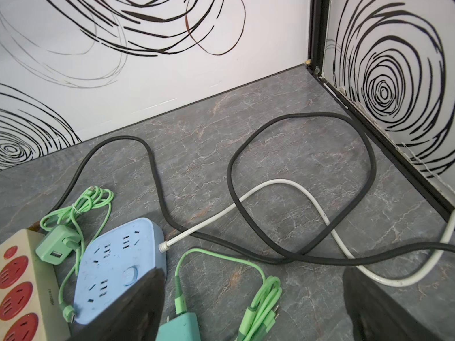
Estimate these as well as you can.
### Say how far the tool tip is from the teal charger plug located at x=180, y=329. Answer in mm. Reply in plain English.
roughly 155 millimeters

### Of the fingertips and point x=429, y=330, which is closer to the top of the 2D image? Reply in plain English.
The fingertips are closer to the top edge than point x=429, y=330.

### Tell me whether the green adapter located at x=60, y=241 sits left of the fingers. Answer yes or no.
Yes

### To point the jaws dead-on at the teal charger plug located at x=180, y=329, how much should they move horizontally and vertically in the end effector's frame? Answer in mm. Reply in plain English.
It's 73 millimeters left and 130 millimeters down in the gripper's frame.

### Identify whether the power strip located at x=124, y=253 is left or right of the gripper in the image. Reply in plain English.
From what I can see, left.

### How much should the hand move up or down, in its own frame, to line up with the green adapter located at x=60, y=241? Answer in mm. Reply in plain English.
In the tool frame, the vertical correction needed to align with the green adapter located at x=60, y=241 is 118 millimeters down.

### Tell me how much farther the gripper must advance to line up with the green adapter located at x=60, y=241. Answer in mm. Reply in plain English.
Still 132 millimeters.

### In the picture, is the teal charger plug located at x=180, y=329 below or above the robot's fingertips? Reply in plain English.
The teal charger plug located at x=180, y=329 appears below the robot's fingertips in the picture.

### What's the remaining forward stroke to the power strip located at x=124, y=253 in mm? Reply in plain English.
107 millimeters more.

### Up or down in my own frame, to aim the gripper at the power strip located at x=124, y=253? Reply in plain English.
In the gripper's own frame, the vertical direction toward the power strip located at x=124, y=253 is down.

